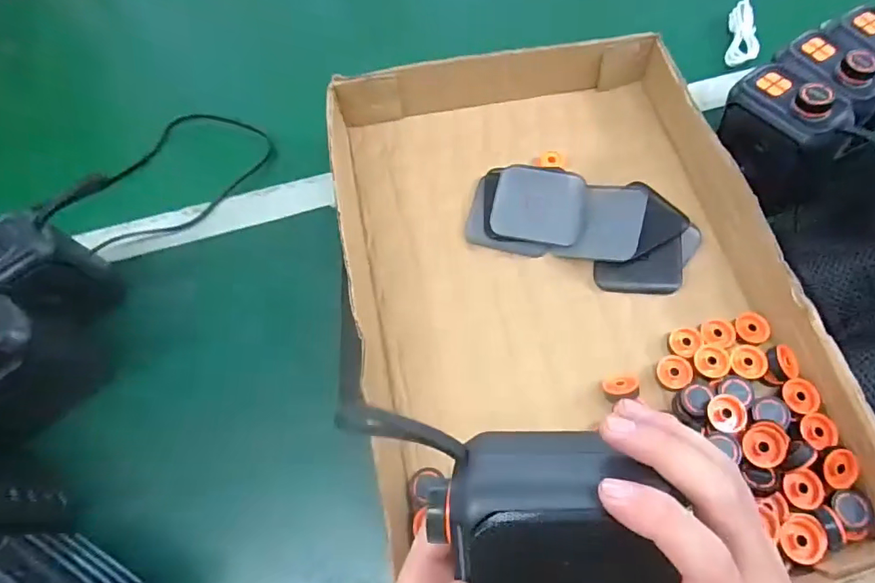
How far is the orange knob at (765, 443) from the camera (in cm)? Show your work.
Opposite edges: (741, 445), (789, 445)
Physical size ≈ 3.3 cm
Apparent size = 789 - 741 = 48 px
Focal length ≈ 510 px
Distance from the camera = focal length × physical size / apparent size = 510 × 3.3 / 48 = 35.1 cm
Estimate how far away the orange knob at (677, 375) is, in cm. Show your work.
Opposite edges: (655, 372), (694, 372)
Physical size ≈ 3.0 cm
Apparent size = 694 - 655 = 39 px
Distance from the camera = focal length × physical size / apparent size = 510 × 3.0 / 39 = 39.2 cm
